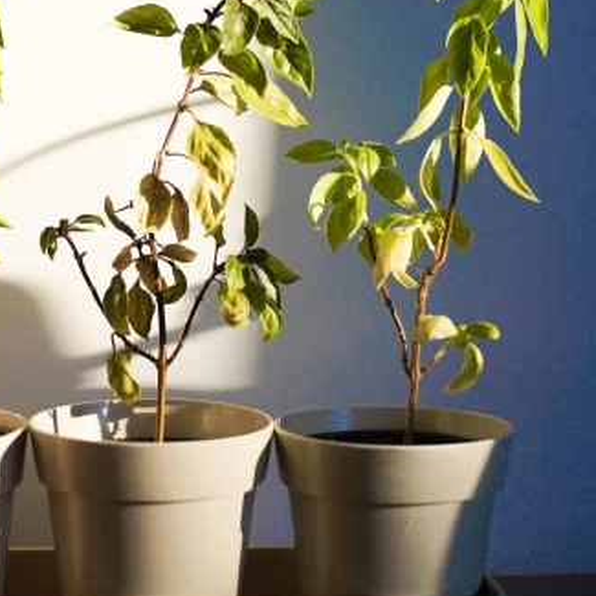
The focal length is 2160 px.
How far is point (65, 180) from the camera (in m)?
1.26
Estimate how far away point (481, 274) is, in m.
1.27
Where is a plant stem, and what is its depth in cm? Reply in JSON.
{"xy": [433, 270], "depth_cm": 114.0}
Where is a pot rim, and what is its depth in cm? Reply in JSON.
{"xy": [140, 408], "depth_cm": 118.6}
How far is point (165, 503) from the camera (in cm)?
108.6
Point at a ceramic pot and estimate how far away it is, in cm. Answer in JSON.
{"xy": [151, 497], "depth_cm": 108.3}
